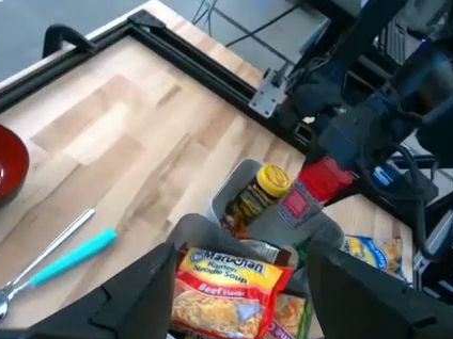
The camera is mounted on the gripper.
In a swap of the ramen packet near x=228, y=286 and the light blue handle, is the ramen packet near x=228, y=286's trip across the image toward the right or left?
left
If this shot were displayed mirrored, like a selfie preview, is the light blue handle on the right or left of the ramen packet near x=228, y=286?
right
